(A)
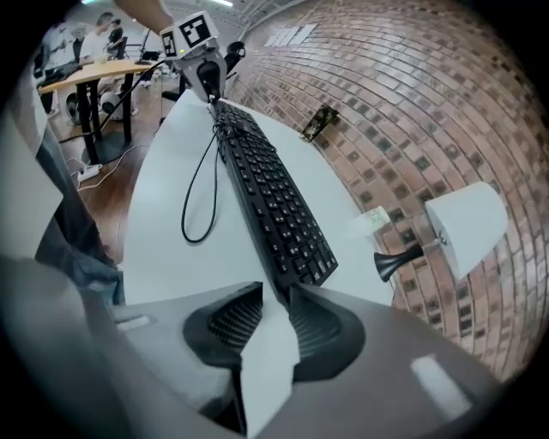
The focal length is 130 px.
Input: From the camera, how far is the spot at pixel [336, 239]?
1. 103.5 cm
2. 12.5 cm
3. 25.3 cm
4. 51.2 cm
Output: 3
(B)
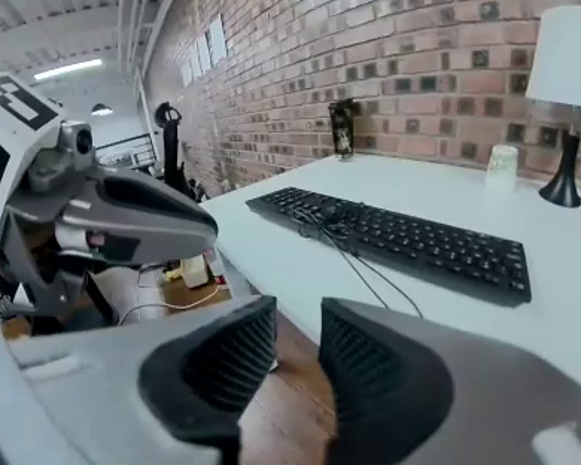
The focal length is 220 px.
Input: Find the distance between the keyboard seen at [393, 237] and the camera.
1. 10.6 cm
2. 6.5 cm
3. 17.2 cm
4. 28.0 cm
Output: 4
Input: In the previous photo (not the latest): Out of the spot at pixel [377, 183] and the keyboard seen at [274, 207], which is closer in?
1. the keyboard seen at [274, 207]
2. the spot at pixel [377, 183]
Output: 1
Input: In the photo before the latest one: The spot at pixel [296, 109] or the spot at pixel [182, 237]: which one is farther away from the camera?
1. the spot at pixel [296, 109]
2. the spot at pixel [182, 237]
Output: 1
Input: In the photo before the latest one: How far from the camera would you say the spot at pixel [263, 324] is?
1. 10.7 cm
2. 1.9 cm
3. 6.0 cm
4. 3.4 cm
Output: 1
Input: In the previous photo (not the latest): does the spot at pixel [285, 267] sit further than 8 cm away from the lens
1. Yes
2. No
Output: 1
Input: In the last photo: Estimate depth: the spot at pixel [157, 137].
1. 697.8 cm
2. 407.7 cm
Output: 2
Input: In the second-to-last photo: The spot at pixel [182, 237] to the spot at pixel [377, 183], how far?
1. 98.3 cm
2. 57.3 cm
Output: 2
